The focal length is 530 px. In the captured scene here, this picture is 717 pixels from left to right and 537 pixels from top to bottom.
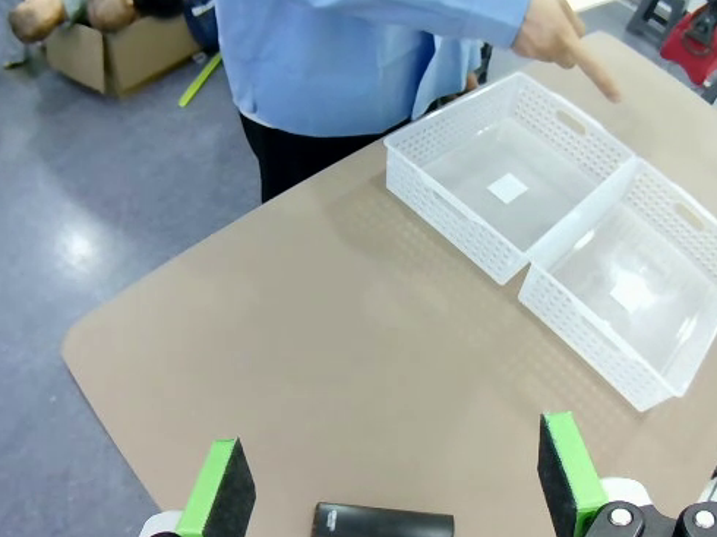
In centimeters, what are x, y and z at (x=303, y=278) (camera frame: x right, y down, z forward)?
(-5.9, 1.1, 57.2)

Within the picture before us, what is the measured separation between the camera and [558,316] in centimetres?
54.2

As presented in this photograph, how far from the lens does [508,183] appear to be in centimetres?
69.2

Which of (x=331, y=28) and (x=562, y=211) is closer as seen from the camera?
(x=331, y=28)

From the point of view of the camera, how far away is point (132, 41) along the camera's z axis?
75.51 inches

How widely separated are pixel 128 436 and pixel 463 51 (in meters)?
0.694

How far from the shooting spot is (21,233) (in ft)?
5.448

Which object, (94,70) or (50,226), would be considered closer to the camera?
(50,226)

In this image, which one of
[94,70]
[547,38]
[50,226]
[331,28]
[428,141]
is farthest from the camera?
[94,70]

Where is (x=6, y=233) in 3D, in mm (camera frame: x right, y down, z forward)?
(-1289, -142, 1653)

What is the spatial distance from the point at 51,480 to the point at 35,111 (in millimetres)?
1675

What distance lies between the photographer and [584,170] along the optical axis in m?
0.722

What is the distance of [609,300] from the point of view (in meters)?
0.598

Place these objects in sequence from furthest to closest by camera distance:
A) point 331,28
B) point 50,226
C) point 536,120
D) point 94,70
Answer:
1. point 94,70
2. point 50,226
3. point 536,120
4. point 331,28

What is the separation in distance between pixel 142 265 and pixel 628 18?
367.3cm

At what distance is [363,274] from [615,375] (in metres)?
0.298

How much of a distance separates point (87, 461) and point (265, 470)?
1.087 meters

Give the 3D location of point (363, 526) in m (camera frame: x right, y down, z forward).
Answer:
(0.004, 0.207, 0.393)

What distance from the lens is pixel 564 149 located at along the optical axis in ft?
2.399

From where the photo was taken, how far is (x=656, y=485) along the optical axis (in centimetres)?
46.7

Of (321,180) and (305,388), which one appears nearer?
(305,388)

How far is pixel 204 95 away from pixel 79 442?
1493mm

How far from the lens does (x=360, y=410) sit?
493mm
